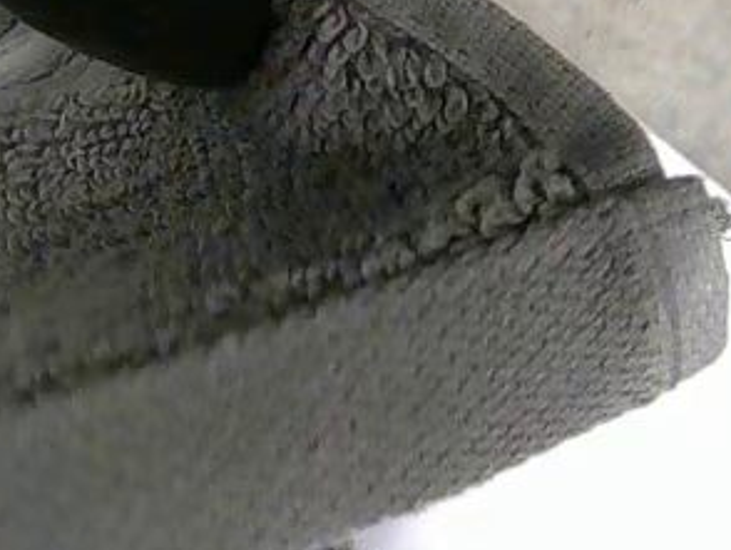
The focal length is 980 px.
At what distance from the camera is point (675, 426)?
458 millimetres

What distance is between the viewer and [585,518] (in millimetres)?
413

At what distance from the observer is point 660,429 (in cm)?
45.5

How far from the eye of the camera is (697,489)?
1.439 feet

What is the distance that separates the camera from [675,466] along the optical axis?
1.450 feet

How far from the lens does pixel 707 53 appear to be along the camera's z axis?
23.55 inches
